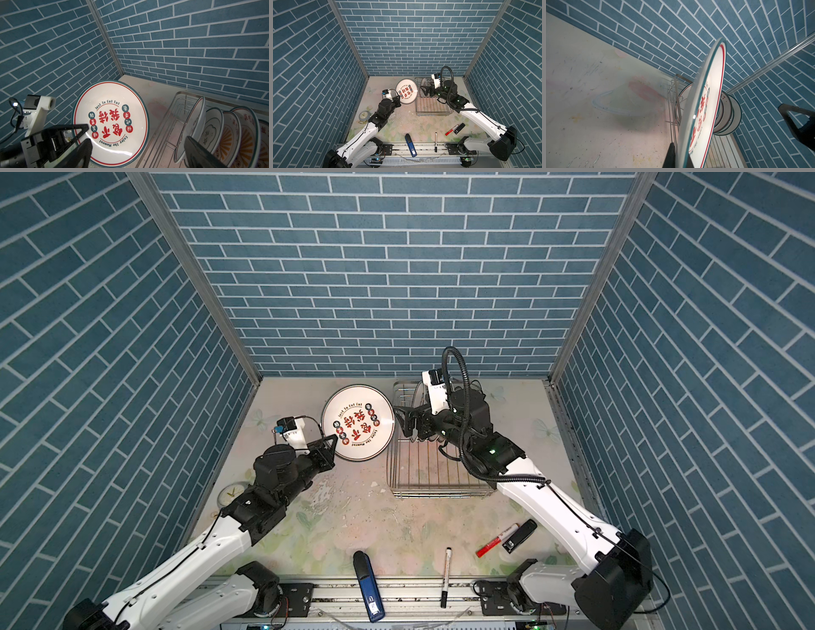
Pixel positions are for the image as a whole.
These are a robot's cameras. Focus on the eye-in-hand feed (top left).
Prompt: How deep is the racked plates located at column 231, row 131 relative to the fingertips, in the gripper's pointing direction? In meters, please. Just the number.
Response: 0.100

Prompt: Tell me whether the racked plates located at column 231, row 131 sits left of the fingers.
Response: No.

